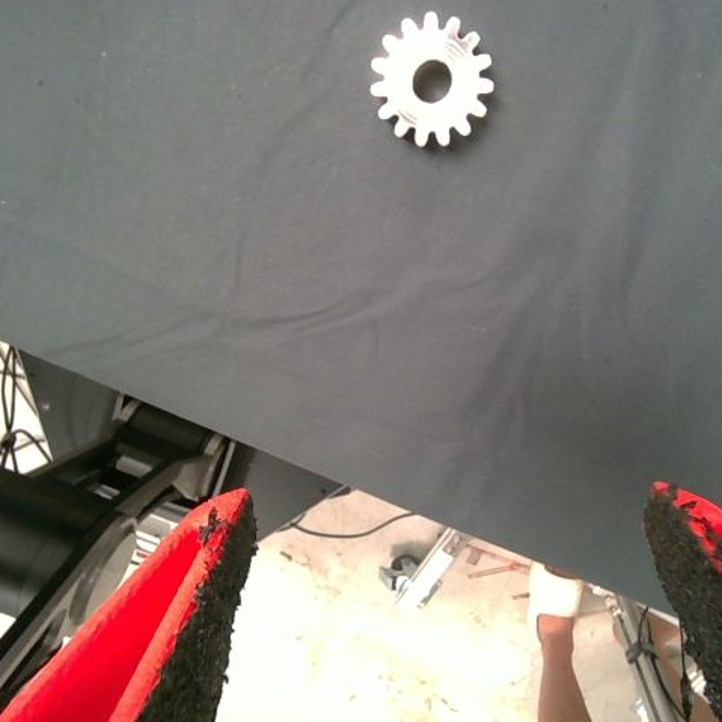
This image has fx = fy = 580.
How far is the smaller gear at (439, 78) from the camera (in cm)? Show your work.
Actual span ≈ 4.7 cm
Edges: (377, 82), (482, 76)
Span in pixels = √((482 - 377)² + (82 - 76)²) = 105 px
Distance = focal length × actual span / span in pixels = 580 × 4.7 / 105 = 26.0 cm
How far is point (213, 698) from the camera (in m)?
0.076
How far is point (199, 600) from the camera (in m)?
0.071
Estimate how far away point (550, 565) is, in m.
0.348
